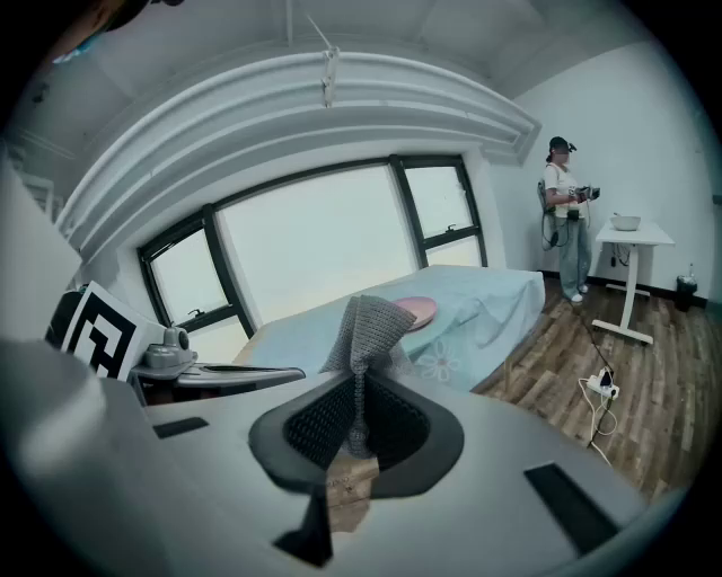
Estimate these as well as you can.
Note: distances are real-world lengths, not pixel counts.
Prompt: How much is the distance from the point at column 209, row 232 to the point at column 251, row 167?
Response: About 2.1 ft apart.

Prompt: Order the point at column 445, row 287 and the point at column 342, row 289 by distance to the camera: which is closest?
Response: The point at column 445, row 287 is nearer the lens.

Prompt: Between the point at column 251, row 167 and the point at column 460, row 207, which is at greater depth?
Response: The point at column 460, row 207 is further away.

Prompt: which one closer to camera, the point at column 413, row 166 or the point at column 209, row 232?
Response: The point at column 209, row 232 is in front.

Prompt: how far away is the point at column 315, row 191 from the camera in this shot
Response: It's 4.4 ft away.

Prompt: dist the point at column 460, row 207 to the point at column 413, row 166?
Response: 2.4 ft or so.

